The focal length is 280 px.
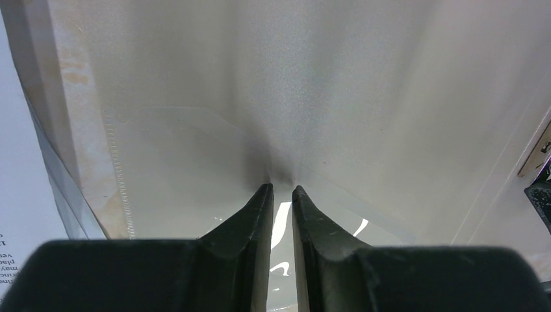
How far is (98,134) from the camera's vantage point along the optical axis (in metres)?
0.114

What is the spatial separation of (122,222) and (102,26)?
9.0cm

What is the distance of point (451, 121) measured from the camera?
0.533 feet

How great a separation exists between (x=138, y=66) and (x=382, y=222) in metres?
0.172

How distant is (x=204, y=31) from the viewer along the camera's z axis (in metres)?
0.106

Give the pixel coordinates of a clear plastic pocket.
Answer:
(182, 163)

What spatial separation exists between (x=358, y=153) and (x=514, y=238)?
21.7 cm

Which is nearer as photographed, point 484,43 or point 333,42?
point 333,42

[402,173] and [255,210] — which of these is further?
[402,173]

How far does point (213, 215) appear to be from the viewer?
151 millimetres

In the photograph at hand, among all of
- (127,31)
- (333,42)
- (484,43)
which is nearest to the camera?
(127,31)

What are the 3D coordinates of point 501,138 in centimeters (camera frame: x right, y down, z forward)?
(14.5, -1.1, 18.2)

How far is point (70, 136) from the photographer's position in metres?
0.112

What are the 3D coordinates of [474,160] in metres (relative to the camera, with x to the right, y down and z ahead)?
(0.129, 0.003, 0.186)

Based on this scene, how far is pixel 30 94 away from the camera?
10.1cm

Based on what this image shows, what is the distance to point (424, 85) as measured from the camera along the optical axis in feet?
0.474

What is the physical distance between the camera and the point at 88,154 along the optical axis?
11.7cm

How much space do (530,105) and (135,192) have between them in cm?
23.4
